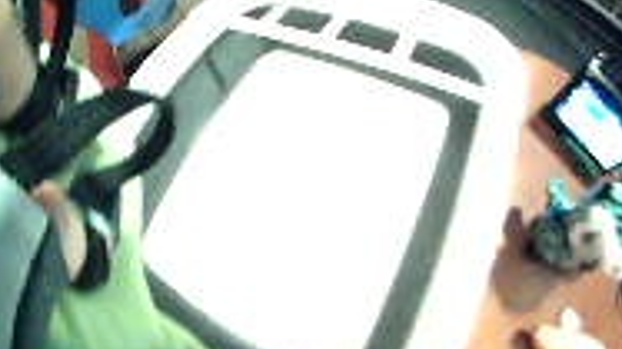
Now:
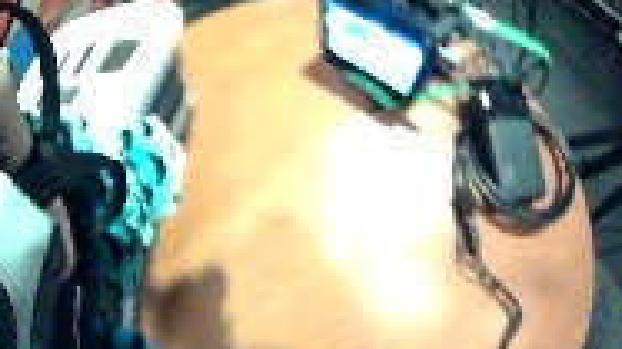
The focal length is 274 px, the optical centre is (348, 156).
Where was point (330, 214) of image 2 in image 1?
hidden
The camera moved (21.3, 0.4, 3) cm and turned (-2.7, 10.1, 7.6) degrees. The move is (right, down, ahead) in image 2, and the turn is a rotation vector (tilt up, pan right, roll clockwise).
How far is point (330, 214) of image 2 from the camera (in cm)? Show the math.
Same point in image 1: hidden, so can't triangulate
Estimated depth ~ 26.0 cm
